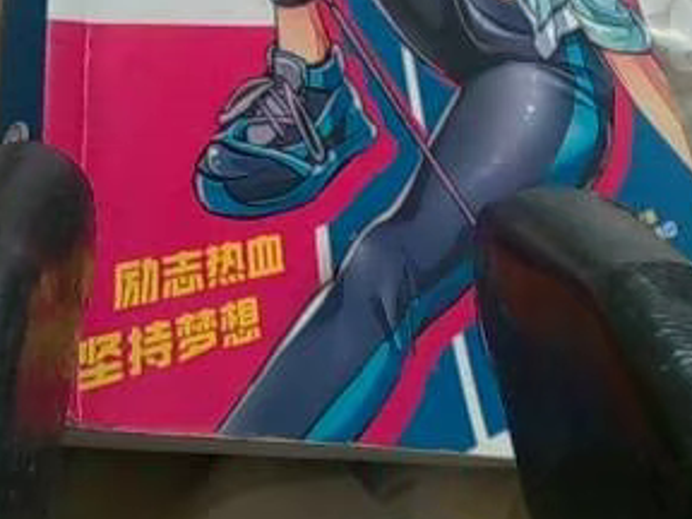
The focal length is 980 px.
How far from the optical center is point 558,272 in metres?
0.080

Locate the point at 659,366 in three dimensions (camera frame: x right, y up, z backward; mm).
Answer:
(20, -7, -68)

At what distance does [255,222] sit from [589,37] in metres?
0.104

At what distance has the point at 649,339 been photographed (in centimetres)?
7.0

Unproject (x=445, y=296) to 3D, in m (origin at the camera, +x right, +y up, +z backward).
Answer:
(0.014, -0.005, -0.150)

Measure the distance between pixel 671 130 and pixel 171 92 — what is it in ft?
0.404

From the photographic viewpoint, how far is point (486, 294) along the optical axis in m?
0.110

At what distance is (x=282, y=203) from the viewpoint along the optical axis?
138 millimetres

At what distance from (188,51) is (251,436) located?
5.5 centimetres

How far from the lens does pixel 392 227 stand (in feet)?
0.491

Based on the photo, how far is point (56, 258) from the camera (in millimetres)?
83

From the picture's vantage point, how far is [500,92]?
18.0 centimetres

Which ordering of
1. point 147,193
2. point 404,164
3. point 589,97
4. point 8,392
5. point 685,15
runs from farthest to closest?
1. point 685,15
2. point 589,97
3. point 404,164
4. point 147,193
5. point 8,392

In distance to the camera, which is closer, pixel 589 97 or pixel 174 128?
pixel 174 128

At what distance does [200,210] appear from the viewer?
0.128 m

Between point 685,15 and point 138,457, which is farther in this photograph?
point 685,15

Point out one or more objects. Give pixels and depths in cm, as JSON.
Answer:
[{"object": "book", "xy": [356, 44], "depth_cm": 16.0}]
